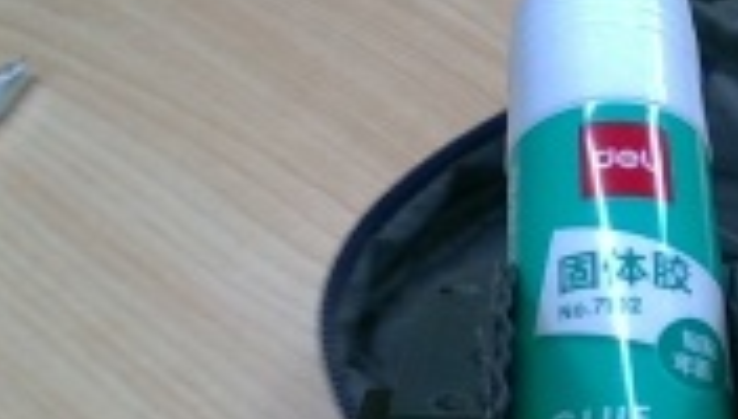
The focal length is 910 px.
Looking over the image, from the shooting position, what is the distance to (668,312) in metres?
0.09

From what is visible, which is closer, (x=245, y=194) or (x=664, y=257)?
(x=664, y=257)

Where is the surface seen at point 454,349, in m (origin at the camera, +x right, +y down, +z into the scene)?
(0.008, 0.013, 0.083)

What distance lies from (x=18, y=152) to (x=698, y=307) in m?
0.25

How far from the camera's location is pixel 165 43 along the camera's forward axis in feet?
1.07

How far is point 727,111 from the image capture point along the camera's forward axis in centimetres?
21.2

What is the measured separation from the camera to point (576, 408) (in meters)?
0.09

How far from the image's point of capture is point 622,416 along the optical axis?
8.3 cm

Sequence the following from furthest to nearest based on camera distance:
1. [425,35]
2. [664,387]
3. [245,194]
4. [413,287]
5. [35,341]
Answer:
1. [425,35]
2. [245,194]
3. [35,341]
4. [413,287]
5. [664,387]

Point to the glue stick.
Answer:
(618, 349)

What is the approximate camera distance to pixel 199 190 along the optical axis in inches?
10.84

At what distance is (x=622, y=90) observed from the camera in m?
0.11

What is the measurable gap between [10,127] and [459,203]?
16.5 cm

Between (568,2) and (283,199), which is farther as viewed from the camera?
(283,199)

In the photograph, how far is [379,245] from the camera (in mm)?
193

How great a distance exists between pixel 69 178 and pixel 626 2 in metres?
0.20

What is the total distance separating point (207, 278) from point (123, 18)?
5.00 inches

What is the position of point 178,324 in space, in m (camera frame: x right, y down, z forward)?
(-0.047, 0.030, 0.244)
